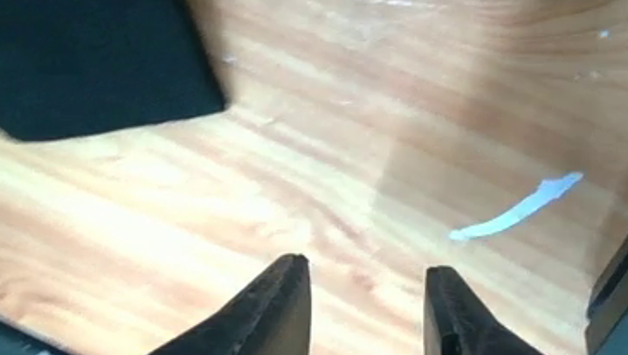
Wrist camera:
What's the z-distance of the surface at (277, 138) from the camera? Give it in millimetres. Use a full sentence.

From where the picture was taken, the surface at (277, 138) is about 176 mm away.

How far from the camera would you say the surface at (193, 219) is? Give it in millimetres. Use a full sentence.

In this image, the depth of the surface at (193, 219) is roughly 197 mm.

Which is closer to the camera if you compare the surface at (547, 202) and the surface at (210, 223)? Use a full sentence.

Measured from the camera, the closer of the surface at (547, 202) and the surface at (210, 223) is the surface at (547, 202).

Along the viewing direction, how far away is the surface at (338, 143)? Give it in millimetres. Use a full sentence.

From where the picture was taken, the surface at (338, 143) is about 170 mm away.

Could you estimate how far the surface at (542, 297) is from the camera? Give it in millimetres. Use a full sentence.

The estimated depth of the surface at (542, 297) from the camera is 166 mm.

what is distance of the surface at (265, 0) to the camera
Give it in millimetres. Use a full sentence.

The scene depth at the surface at (265, 0) is 161 mm.

